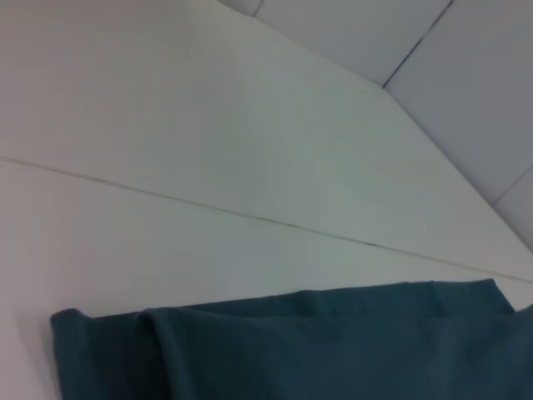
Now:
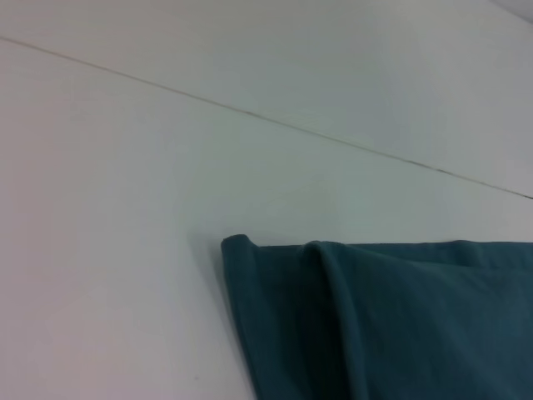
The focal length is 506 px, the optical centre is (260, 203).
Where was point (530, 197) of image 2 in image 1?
[371, 244]
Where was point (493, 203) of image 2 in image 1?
[337, 252]
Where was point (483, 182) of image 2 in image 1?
[329, 233]
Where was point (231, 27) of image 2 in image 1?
[81, 94]
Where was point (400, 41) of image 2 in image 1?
[256, 103]
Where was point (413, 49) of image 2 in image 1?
[268, 111]
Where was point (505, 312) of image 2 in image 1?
[342, 355]
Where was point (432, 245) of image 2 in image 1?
[277, 298]
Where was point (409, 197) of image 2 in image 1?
[258, 253]
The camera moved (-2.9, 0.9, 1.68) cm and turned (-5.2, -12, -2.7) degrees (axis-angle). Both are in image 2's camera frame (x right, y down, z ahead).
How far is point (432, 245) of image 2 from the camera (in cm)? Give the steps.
In image 1: (277, 298)
Lens distortion: small
Corrected for the turn = (277, 298) rotated by (5.2, 12, 2.7) degrees = (381, 256)
Disparity in x = 381 - 432 = -51 px
Pixels from centre = 381 - 260 = 121 px
Depth = (focal length * move right - pixels from centre * move ahead) / disparity = (506 * (-2.9) - 121 * 1.68) / (-51) = (-1467.4 - 203.28) / (-51) = -1670.68 / (-51) = 32.8 cm
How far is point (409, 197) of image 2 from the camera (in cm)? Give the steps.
In image 1: (258, 253)
Lens distortion: small
Corrected for the turn = (258, 253) rotated by (5.2, 12, 2.7) degrees = (364, 210)
Disparity in x = 364 - 409 = -45 px
Pixels from centre = 364 - 260 = 104 px
Depth = (focal length * move right - pixels from centre * move ahead) / disparity = (506 * (-2.9) - 104 * 1.68) / (-45) = (-1467.4 - 174.72) / (-45) = -1642.12 / (-45) = 36.5 cm
